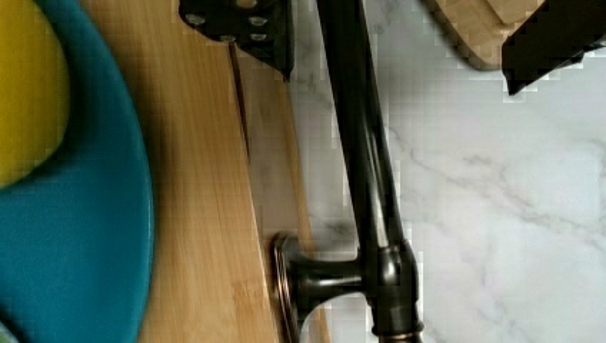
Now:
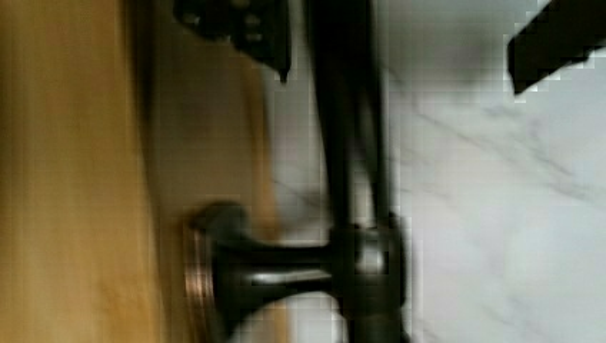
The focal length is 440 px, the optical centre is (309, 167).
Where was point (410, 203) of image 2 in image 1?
[413, 230]
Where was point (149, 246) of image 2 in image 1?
[260, 260]
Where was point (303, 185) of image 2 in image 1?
[331, 216]
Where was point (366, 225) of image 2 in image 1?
[384, 244]
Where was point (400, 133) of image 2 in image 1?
[403, 178]
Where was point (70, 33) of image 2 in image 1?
[213, 139]
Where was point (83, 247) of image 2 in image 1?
[220, 262]
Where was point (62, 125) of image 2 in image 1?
[208, 191]
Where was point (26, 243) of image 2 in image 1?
[185, 261]
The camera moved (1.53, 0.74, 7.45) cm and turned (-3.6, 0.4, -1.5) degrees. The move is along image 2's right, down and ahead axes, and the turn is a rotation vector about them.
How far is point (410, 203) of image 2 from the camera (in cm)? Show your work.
In image 1: (413, 230)
Lens distortion: small
Without the rotation = (413, 230) rotated by (3.6, -0.4, 1.5) degrees = (408, 205)
Parallax in x = 408 - 410 = -2 px, too small to triangulate
Estimated depth ~ 22.4 cm
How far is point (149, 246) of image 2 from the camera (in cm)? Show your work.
In image 1: (260, 260)
Lens distortion: small
Without the rotation = (260, 260) rotated by (3.6, -0.4, 1.5) degrees = (255, 230)
Parallax in x = 255 - 149 = 106 px
Pixels from centre = 255 - 309 = -54 px
Depth = (focal length * move right - pixels from centre * move ahead) / parallax = (440 * 1.53 - (-54) * 7.45) / 106 = (673.2 - (-402.3)) / 106 = 1075.5 / 106 = 10.1 cm
